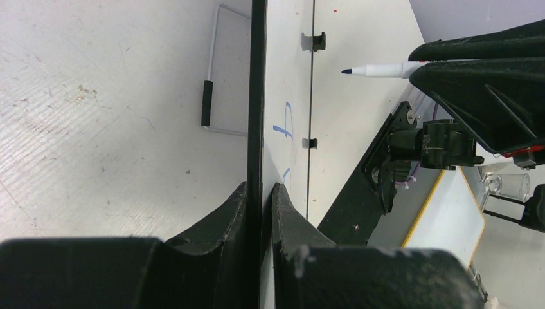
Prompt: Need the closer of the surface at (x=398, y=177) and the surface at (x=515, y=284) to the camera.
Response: the surface at (x=398, y=177)

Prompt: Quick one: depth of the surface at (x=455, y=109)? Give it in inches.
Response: 6.6 inches

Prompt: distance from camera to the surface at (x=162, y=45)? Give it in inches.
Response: 11.7 inches

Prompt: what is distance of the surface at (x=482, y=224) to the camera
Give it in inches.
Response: 31.6 inches

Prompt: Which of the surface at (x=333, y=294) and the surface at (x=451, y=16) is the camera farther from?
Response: the surface at (x=451, y=16)

